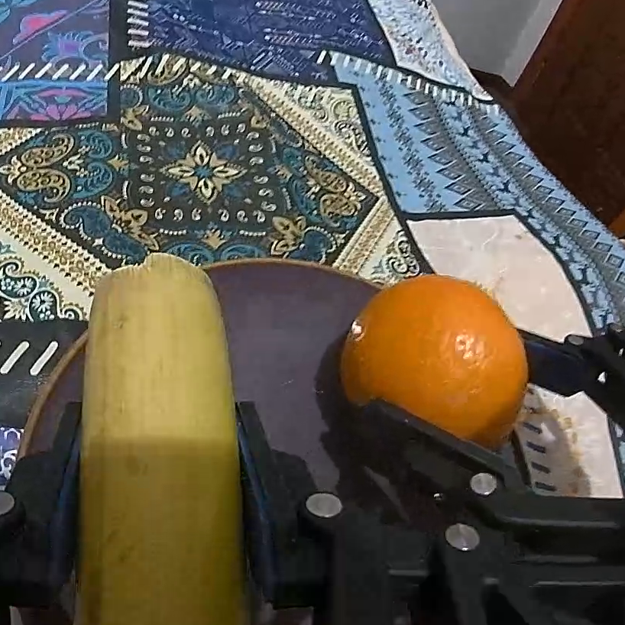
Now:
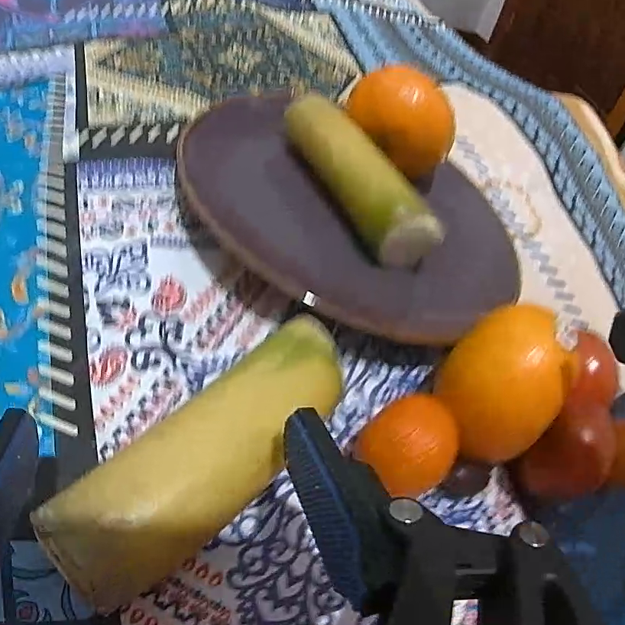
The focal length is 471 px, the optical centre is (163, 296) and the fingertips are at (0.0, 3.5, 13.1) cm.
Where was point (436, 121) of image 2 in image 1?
[502, 387]
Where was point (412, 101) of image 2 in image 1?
[466, 360]
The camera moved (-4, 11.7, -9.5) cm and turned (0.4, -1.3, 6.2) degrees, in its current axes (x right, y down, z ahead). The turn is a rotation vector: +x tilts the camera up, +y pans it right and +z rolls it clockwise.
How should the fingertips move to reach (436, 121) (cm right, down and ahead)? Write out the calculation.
Same point in image 1: (502, 387)
Lens distortion: too large to triangulate
Depth by eye: about 21.7 cm
Right of the camera: about 15.2 cm
Down from the camera: about -9.7 cm
From the fingertips = (right, down, depth) - fingertips = (15.2, -9.7, 21.7) - (0.0, 3.5, 13.1) = (15.2, -13.2, 8.6) cm
Between the fingers? no
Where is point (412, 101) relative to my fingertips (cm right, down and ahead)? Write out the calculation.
Same point in image 1: (466, 360)
Lens distortion: too large to triangulate
Depth by eye: about 21.8 cm
Right of the camera: about 13.7 cm
Down from the camera: about -10.8 cm
From the fingertips = (right, down, depth) - fingertips = (13.7, -10.8, 21.8) - (0.0, 3.5, 13.1) = (13.7, -14.3, 8.7) cm
Between the fingers? no
